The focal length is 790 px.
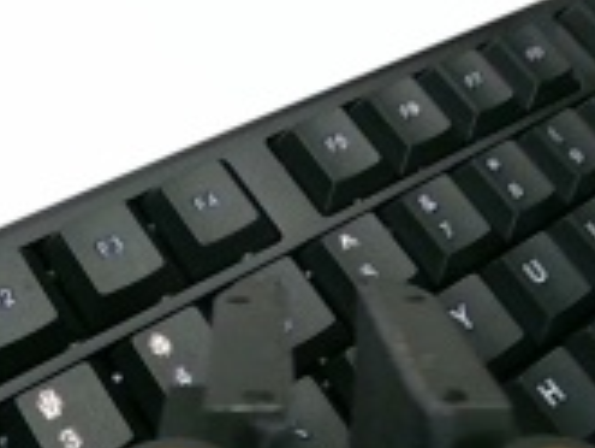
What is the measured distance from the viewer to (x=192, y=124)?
174mm

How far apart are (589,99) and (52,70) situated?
118 millimetres

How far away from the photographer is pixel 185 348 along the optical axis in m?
0.119

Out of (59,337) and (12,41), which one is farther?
(12,41)

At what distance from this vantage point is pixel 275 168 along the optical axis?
147 millimetres

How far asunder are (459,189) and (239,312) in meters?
0.075

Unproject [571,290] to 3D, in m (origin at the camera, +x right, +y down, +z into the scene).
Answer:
(0.050, 0.012, 0.145)

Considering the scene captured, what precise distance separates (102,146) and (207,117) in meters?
0.025

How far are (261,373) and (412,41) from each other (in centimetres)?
14.5

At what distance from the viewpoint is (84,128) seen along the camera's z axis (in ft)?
0.546

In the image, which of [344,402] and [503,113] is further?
[503,113]

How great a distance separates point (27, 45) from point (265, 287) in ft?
0.335

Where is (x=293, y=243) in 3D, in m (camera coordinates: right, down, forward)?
(-0.001, 0.004, 0.138)

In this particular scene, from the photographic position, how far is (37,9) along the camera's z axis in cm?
18.3

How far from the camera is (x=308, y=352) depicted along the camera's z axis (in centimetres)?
11.5

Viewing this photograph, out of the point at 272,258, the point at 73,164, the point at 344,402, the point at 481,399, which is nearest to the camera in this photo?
the point at 481,399

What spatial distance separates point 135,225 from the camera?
5.06 inches

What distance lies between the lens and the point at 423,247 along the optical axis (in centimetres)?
14.4

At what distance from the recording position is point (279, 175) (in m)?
0.146

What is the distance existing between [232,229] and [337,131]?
0.104 feet

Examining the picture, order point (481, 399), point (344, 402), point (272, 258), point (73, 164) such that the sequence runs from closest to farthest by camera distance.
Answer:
point (481, 399), point (344, 402), point (272, 258), point (73, 164)

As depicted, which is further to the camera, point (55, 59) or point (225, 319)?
point (55, 59)

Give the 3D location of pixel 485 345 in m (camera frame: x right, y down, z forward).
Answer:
(0.032, 0.021, 0.133)
